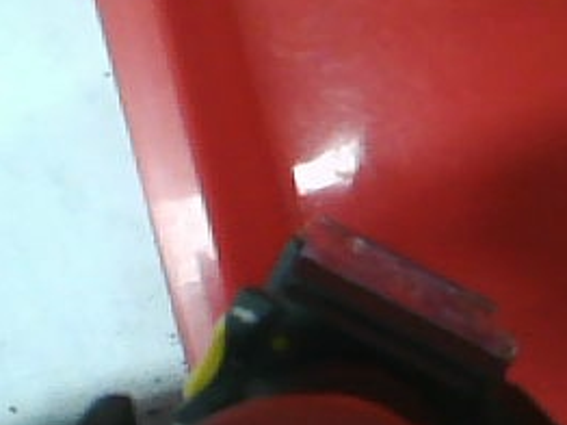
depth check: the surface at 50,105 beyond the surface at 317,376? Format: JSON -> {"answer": true}
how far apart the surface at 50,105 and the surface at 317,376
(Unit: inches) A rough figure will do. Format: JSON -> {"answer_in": 6}
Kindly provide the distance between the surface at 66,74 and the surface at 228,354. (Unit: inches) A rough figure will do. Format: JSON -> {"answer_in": 6}
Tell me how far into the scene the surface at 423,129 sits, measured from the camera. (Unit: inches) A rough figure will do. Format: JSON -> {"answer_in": 9}
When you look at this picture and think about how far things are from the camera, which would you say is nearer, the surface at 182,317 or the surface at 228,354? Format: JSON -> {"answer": "surface at 228,354"}
